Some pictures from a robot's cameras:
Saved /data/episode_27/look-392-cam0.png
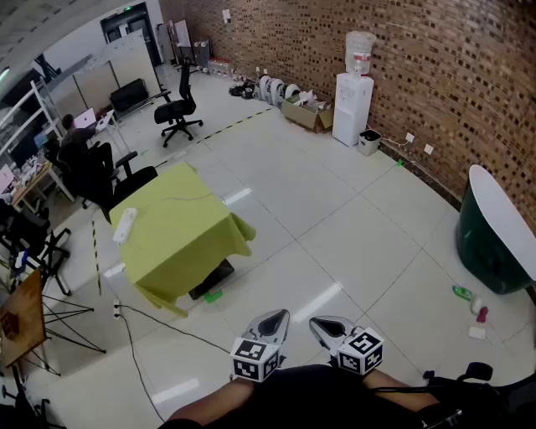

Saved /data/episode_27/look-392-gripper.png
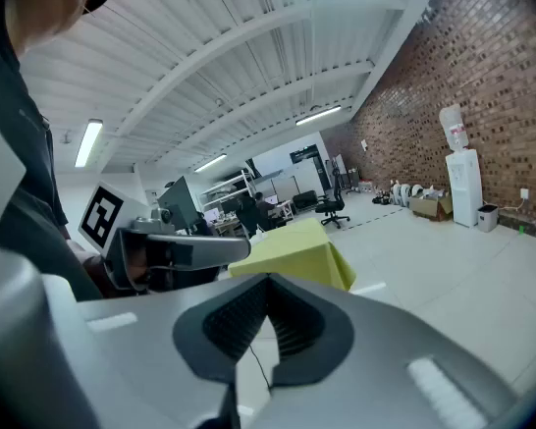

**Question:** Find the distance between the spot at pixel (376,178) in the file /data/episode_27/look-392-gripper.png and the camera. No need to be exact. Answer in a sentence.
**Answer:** Along the camera's viewing axis, the spot at pixel (376,178) in the file /data/episode_27/look-392-gripper.png is 12 feet out.

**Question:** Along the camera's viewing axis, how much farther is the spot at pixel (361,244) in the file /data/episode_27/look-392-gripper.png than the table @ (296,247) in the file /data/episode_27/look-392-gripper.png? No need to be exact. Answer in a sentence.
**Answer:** Compared with the table @ (296,247) in the file /data/episode_27/look-392-gripper.png, the spot at pixel (361,244) in the file /data/episode_27/look-392-gripper.png is farther from the lens by 3 feet.

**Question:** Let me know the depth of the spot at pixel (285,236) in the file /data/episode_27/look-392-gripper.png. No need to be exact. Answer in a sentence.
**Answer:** The distance between the lens and the spot at pixel (285,236) in the file /data/episode_27/look-392-gripper.png is 3 feet.

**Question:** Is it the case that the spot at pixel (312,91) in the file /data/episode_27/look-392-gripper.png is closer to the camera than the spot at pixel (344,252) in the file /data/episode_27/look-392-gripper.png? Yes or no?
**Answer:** no

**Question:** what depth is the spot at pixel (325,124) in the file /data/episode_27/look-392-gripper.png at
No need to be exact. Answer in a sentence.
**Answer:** The estimated depth of the spot at pixel (325,124) in the file /data/episode_27/look-392-gripper.png from the camera is 13 feet.

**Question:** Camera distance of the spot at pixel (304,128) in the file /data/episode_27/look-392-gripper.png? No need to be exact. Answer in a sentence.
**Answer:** The distance from the camera to the spot at pixel (304,128) in the file /data/episode_27/look-392-gripper.png comes out to 13 feet.

